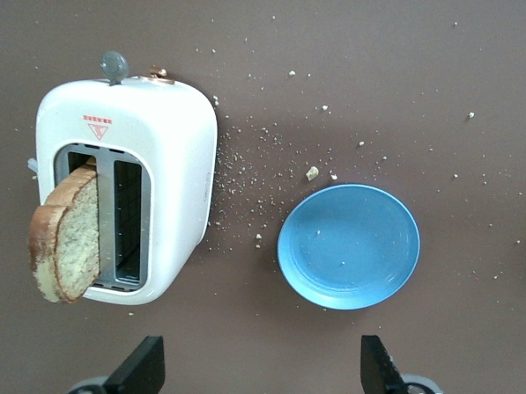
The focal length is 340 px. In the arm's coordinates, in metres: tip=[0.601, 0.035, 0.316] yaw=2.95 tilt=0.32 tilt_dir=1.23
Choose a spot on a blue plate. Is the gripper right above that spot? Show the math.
Blue plate: pixel (349, 247)
Going straight down, the gripper lands at: (287, 166)
Gap right in the image ≈ 0.088 m
Gap up in the image ≈ -0.119 m
Image right, in the arm's axes = (cos(yaw), sin(yaw)) = (cos(2.95), sin(2.95)) = (-0.982, 0.190)
Image up, in the arm's axes = (-sin(yaw), cos(yaw)) = (-0.190, -0.982)
Move = gap right · image right + gap up · image up = 0.088 · (-0.982, 0.190) + (-0.119) · (-0.190, -0.982) = (-0.064, 0.134) m
New position = tip + move = (0.601, 0.035) + (-0.064, 0.134) = (0.537, 0.169) m
Distance to move = √((-0.064)² + 0.134²) = 0.148 m
Lined up (within 0.02 m)? 0.148 ≥ 0.02, so no
